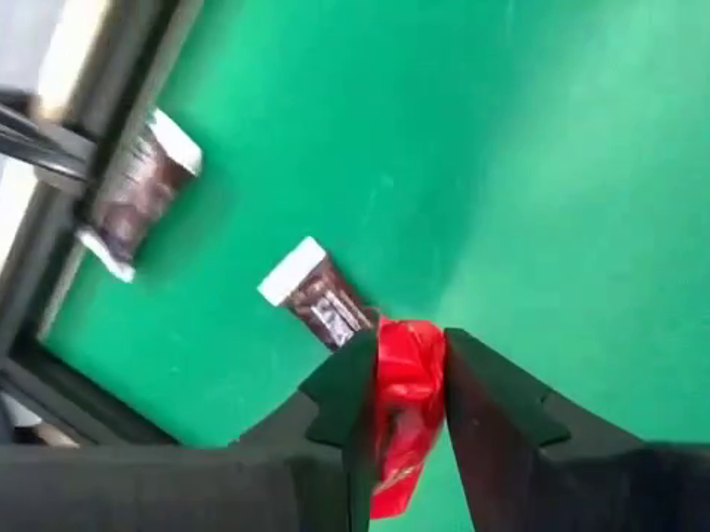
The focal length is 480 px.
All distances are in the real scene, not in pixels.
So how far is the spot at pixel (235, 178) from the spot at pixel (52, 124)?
0.075 meters
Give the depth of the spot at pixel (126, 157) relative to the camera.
0.210 meters
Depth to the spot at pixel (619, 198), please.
0.181 meters
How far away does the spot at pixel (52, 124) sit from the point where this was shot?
0.199 meters
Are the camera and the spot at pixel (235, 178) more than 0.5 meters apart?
No
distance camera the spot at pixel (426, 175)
0.194 meters
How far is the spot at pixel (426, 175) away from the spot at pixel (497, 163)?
0.028 meters
